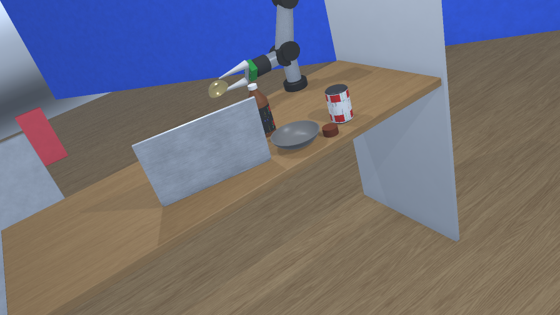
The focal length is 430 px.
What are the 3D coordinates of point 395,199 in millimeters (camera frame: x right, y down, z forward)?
(555, 200, 2080)

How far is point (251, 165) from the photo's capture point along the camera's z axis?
50.93 inches

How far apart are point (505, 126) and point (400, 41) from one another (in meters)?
1.29

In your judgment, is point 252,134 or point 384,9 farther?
point 384,9

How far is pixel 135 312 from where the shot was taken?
1993 mm

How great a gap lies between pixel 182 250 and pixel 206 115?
1336 millimetres

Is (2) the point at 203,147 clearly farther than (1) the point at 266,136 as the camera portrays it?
No

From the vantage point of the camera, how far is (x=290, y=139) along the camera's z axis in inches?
54.67

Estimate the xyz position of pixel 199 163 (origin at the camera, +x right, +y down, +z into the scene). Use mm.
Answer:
(-227, 17, 1214)

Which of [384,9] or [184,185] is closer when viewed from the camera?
[184,185]

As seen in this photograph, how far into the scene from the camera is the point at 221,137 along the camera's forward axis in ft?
3.94

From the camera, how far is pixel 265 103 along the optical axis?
140.4 centimetres

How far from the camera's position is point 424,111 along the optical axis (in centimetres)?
163.9

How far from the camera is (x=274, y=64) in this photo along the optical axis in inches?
66.03

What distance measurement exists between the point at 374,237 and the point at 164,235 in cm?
116.5

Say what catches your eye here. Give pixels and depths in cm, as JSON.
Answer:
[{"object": "bowl", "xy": [295, 134], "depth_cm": 140.0}, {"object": "can", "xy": [339, 104], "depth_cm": 135.6}, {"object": "cylinder", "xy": [330, 130], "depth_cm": 132.3}, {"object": "laptop", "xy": [204, 151], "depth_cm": 120.1}]

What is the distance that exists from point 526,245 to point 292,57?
3.940 ft

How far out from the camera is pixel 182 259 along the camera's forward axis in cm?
223.3
